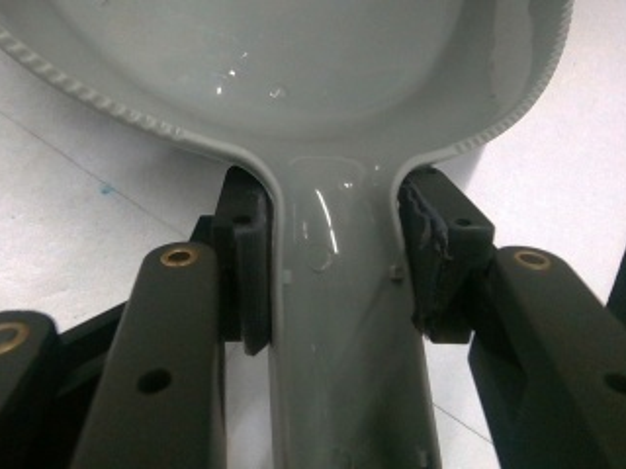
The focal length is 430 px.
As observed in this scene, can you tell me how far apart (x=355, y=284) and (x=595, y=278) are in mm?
115

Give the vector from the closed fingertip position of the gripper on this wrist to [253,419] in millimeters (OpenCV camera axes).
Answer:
(-18, 52, 1)

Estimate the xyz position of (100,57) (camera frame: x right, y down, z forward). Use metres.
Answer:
(-0.051, -0.043, 0.101)

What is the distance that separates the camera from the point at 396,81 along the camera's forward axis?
0.429 ft

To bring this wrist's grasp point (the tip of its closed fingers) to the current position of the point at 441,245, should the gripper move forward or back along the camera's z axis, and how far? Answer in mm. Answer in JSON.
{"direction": "back", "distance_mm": 29}

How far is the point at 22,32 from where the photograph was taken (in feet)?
0.26

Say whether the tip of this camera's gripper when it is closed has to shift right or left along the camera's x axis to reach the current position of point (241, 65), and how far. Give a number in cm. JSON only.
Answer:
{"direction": "left", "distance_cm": 2.2}

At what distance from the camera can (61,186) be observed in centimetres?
10.4

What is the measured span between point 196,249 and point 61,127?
0.195ft

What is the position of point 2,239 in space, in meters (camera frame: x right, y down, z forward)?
(-0.073, 0.001, 0.098)

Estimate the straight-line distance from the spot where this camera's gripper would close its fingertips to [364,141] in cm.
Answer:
2.3

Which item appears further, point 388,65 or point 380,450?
point 388,65

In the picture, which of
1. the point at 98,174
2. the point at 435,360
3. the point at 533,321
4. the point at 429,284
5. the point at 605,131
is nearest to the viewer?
the point at 533,321

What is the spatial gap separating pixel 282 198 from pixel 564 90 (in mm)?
136

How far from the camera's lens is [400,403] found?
0.08 meters

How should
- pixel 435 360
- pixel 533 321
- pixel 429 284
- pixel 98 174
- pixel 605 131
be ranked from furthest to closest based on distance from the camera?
pixel 605 131
pixel 435 360
pixel 98 174
pixel 429 284
pixel 533 321

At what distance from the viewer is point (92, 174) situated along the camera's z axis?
107 millimetres

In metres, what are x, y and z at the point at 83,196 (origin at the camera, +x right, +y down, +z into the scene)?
(-0.058, -0.010, 0.105)

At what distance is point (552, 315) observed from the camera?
64 mm

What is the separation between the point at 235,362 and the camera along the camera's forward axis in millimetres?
110

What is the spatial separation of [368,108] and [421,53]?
0.03 metres

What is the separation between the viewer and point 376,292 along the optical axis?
3.40 inches

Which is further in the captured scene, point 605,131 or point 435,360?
point 605,131

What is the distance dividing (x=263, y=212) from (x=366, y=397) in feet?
0.13

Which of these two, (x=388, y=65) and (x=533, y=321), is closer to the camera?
(x=533, y=321)

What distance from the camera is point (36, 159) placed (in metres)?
0.10

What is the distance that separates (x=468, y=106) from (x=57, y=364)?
111 millimetres
